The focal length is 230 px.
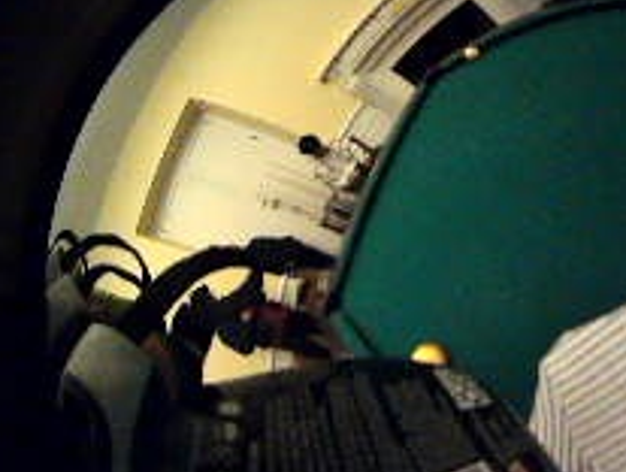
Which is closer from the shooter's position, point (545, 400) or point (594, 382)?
point (594, 382)

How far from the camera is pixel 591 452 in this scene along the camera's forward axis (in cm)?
2.6

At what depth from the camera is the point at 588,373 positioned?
72 millimetres

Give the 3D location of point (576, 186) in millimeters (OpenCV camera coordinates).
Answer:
(306, -90, 157)

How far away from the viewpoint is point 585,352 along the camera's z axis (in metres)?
0.08

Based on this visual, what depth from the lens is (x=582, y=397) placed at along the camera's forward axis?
6.5 centimetres

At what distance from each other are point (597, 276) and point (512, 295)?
0.365 ft

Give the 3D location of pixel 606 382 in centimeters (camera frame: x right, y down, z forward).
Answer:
(23.2, 11.6, 5.0)

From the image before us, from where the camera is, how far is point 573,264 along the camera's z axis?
5.37 inches

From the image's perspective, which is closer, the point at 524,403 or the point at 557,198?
the point at 524,403

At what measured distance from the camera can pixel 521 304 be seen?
0.604ft

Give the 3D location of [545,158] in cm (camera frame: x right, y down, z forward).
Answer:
(31.6, -14.2, 21.5)

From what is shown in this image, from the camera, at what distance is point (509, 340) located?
180mm

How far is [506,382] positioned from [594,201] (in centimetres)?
25.4

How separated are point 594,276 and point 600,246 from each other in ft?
0.12

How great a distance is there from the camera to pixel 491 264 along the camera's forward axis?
25.3 centimetres

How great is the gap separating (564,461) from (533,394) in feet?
0.28

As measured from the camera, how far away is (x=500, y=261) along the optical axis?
23.9 cm

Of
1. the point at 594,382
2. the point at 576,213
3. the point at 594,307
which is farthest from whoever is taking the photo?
the point at 576,213

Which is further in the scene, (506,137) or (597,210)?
(506,137)

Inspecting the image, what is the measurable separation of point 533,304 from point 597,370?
0.11m

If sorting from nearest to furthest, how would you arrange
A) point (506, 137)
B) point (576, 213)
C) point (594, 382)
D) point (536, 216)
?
point (594, 382) → point (576, 213) → point (536, 216) → point (506, 137)

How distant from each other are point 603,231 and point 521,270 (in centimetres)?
11.7
